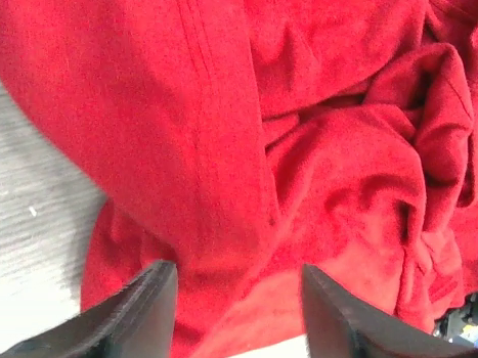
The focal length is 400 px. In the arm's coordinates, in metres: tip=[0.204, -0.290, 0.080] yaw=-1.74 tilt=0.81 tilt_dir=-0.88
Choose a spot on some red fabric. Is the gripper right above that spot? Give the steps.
Red fabric: at (302, 119)
Going straight down, the gripper lands at: (223, 262)
Offset right in the image ≈ 0.067 m
Offset up in the image ≈ 0.051 m
Image right, in the arm's axes = (cos(yaw), sin(yaw)) = (cos(-1.74), sin(-1.74)) = (-0.168, -0.986)
Image up, in the arm's axes = (-sin(yaw), cos(yaw)) = (0.986, -0.168)
Move = offset right * image right + offset up * image up = 0.067 * (-0.168, -0.986) + 0.051 * (0.986, -0.168) = (0.039, -0.075) m
Target = tip + move = (0.204, -0.290) + (0.039, -0.075) = (0.243, -0.365) m
Distance to move = sqrt(0.039^2 + (-0.075)^2) = 0.085 m
Lined up (within 0.02 m)? 0.085 >= 0.02, so no
